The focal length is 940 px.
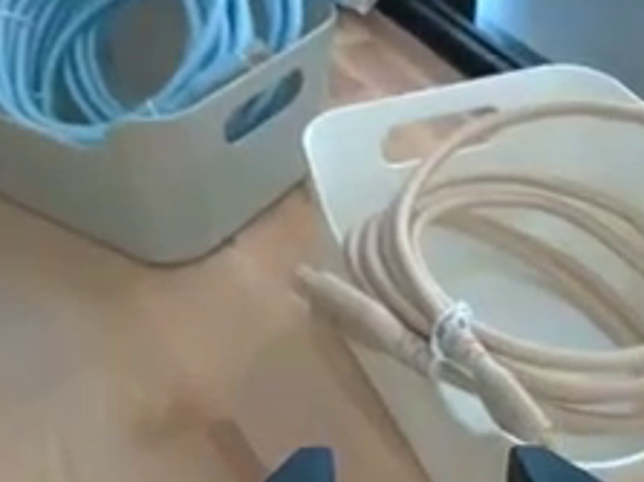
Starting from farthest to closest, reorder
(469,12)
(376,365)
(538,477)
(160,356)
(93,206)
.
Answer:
(469,12) → (93,206) → (160,356) → (376,365) → (538,477)

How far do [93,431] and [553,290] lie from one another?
201mm

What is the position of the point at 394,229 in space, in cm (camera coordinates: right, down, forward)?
(2.4, -0.3, 30.8)

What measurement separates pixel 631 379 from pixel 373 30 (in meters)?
0.387

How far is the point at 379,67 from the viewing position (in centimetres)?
57.3

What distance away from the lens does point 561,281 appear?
0.407 metres

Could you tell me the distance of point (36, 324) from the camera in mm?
401

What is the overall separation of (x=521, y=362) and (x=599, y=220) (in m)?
0.129

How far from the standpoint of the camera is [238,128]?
16.17 inches

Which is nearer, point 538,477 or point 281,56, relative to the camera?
point 538,477

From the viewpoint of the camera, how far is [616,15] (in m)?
2.624

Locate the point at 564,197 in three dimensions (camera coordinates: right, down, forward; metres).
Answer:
(0.101, -0.017, 0.390)

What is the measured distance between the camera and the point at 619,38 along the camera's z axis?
2.514 metres

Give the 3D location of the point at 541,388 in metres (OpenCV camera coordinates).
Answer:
(0.065, 0.043, 0.271)

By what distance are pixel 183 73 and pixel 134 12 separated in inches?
4.04

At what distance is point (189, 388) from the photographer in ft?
1.214

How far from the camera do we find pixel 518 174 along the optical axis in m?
0.392

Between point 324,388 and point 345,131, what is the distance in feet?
0.335

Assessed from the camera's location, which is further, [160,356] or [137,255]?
[137,255]

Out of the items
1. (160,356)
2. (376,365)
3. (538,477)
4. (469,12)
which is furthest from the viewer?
(469,12)

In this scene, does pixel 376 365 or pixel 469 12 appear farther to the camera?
pixel 469 12

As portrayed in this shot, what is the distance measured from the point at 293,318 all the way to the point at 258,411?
54 mm

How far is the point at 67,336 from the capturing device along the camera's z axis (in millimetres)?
394
